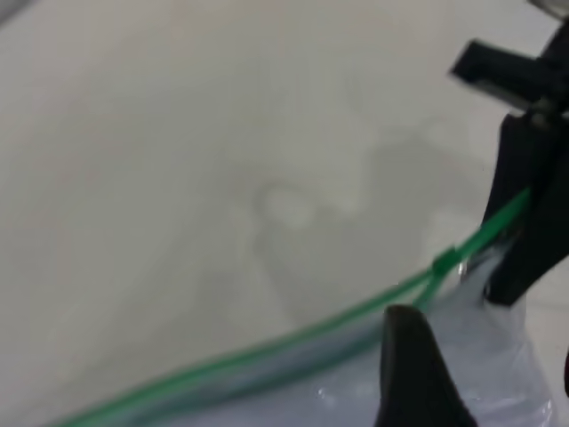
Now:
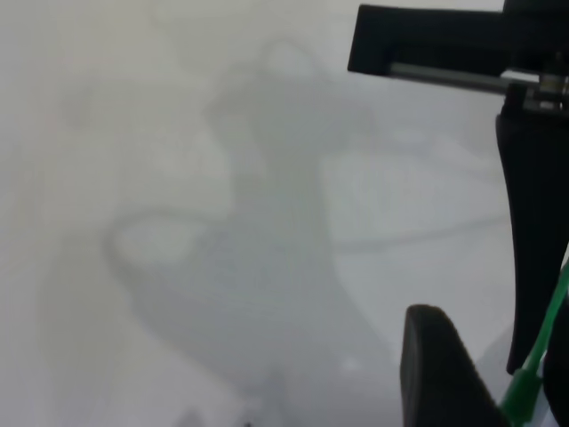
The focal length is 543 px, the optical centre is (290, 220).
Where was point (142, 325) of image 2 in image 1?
[267, 277]
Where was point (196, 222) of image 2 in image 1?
[327, 223]
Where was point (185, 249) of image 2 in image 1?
[313, 238]
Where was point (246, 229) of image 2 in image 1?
[363, 241]
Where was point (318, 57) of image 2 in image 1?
[463, 136]
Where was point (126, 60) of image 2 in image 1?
[314, 99]
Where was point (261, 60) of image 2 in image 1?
[415, 126]
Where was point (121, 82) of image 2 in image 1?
[305, 112]
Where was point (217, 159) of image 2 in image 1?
[357, 185]
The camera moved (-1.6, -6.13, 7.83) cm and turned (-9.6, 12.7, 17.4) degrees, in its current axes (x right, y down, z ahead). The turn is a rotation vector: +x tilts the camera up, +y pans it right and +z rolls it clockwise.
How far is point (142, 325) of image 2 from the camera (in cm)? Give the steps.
Match in image 1: (267, 277)
Lens distortion: small
Corrected for the turn = (267, 277) rotated by (9.6, -12.7, -17.4) degrees = (150, 210)
Parallax in y = 210 - 325 = -115 px
Pixels from centre = 210 - 220 = -10 px
Depth = (focal length * move down - pixels from centre * move ahead) / parallax = (543 * (-6.13) - (-10) * 7.83) / (-115) = (-3328.59 - (-78.3)) / (-115) = -3250.29 / (-115) = 28.3 cm
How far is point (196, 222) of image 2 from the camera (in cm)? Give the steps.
Match in image 1: (327, 223)
Lens distortion: small
Corrected for the turn = (327, 223) rotated by (9.6, -12.7, -17.4) degrees = (192, 139)
Parallax in y = 139 - 222 = -83 px
Pixels from centre = 139 - 220 = -81 px
Depth = (focal length * move down - pixels from centre * move ahead) / parallax = (543 * (-6.13) - (-81) * 7.83) / (-83) = (-3328.59 - (-634.23)) / (-83) = -2694.36 / (-83) = 32.5 cm
